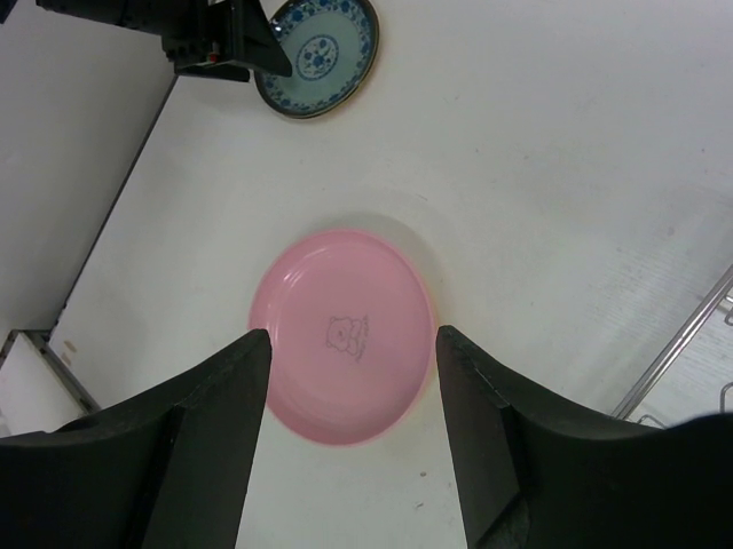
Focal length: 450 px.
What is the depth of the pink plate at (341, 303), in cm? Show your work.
True size: about 19.5 cm
Edges: (320, 233), (369, 438)
Size in pixels = sqrt((369 - 320)^2 + (438 - 233)^2) = 211 px
Distance from the camera = focal length * true size / size in pixels = 450 * 19.5 / 211 = 41.6 cm
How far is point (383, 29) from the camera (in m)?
0.473
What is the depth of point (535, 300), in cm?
37.7
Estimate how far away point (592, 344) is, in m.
0.355
